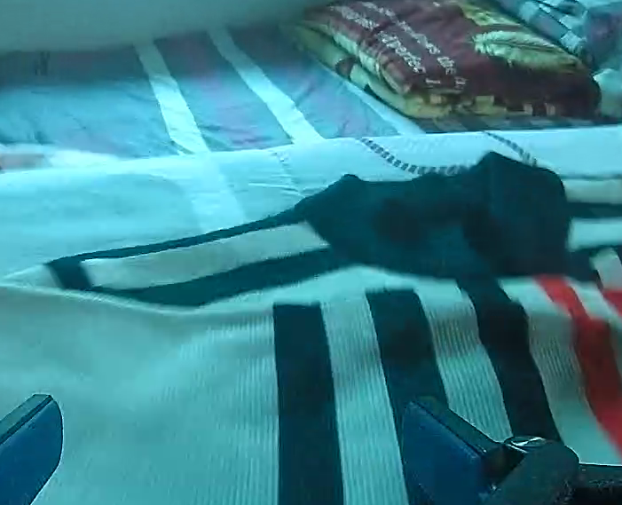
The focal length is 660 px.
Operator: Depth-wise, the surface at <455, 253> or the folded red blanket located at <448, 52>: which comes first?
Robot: the surface at <455, 253>
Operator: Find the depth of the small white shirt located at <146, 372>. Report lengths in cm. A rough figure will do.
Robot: 20 cm
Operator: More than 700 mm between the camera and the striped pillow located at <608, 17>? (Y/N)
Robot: Y
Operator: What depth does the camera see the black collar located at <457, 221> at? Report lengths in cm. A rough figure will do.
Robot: 31 cm
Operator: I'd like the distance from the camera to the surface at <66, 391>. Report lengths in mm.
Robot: 190 mm
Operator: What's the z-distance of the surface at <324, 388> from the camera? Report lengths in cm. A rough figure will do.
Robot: 20 cm
